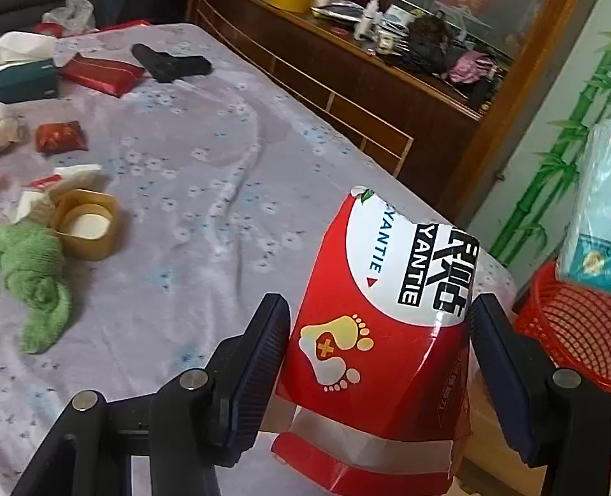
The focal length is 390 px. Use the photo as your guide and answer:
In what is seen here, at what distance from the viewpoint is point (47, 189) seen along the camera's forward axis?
335 mm

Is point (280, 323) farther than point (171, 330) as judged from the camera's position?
No

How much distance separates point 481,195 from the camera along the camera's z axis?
0.775 metres

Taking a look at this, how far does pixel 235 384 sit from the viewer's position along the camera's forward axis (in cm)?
8.2

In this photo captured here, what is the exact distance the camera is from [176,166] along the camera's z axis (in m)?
0.466

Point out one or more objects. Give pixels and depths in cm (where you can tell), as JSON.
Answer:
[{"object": "tissue box", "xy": [17, 76]}, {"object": "green cloth", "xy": [33, 267]}, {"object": "torn red packet", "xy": [383, 350], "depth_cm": 10.0}, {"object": "bench", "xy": [500, 440]}, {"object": "gold lid", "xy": [87, 223], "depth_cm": 36.7}]

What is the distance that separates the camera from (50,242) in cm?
28.4

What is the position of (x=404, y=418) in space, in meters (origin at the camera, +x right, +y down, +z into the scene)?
(0.024, 0.046, 0.095)

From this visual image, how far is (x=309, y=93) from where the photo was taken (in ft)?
2.793

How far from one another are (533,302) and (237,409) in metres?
0.422

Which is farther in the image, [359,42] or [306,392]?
[359,42]

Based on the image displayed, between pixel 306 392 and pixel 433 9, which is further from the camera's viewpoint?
pixel 433 9

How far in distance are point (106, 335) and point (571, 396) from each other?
12.97 inches

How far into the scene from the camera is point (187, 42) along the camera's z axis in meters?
0.733

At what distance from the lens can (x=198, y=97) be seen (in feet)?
1.944

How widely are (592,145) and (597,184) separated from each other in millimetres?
18

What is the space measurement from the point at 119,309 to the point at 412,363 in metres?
0.297

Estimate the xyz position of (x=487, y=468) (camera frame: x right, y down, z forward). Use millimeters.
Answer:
(275, 379, 523)
